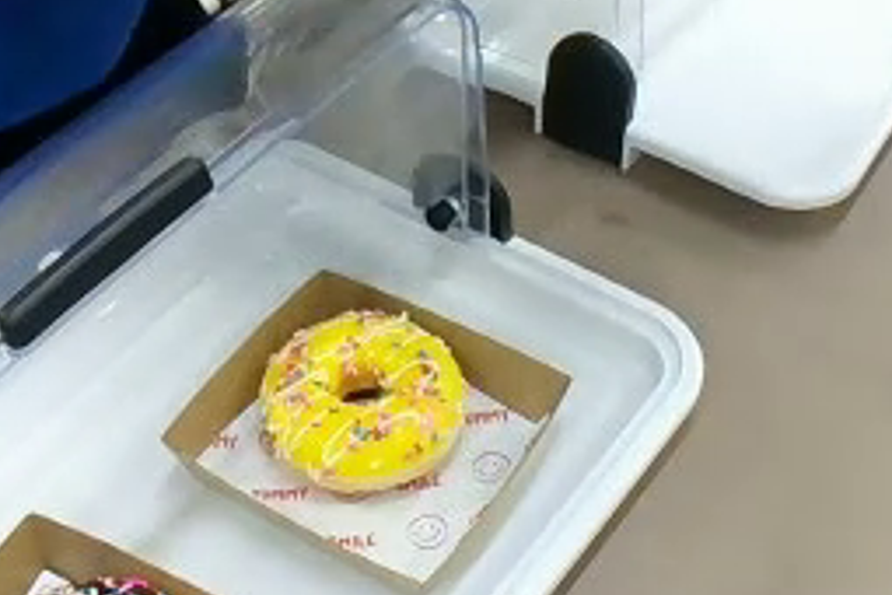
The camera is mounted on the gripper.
### Find the depth of the yellow donut. Give it in millimeters.
583

### Please work out how wide the yellow donut is. Give it in millimeters.
90

